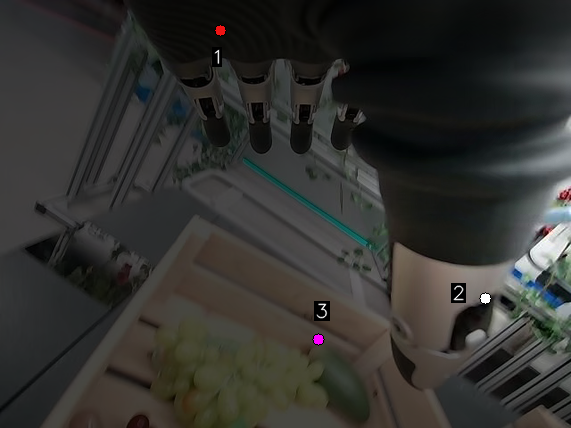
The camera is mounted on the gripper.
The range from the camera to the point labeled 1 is 68 mm.
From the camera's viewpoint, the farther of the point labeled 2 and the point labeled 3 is the point labeled 3.
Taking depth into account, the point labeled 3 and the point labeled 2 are 339 mm apart.
